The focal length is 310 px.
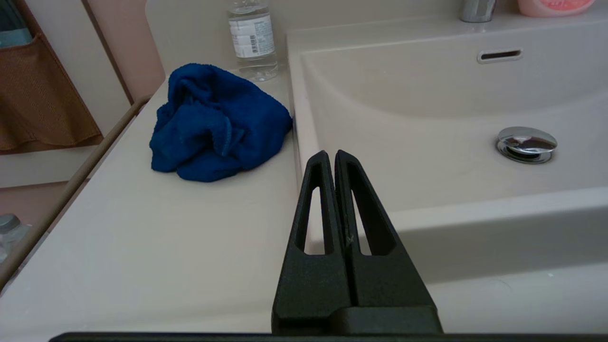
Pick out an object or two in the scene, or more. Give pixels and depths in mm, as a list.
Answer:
- towel (216, 123): 267 mm

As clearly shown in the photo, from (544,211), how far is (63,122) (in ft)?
2.445

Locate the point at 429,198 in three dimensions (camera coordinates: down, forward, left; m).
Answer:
(0.027, 0.350, -0.141)

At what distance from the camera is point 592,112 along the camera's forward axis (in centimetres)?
46.0

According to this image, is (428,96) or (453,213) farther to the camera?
(428,96)

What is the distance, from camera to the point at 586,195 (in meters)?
0.165

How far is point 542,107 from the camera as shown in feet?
1.584

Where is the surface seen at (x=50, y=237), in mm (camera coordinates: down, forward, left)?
(56, 271, 227)

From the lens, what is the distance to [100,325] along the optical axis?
20.3 centimetres

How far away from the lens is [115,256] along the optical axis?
0.249 meters

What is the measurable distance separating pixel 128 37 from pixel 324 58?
0.357m

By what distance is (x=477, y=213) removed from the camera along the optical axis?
0.165 meters

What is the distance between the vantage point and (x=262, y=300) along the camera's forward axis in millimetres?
206

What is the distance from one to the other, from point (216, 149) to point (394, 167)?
0.743 feet

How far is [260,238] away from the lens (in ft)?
0.816

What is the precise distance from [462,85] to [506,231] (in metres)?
0.369

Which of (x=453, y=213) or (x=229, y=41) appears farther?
(x=229, y=41)

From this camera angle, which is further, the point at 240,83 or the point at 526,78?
the point at 526,78
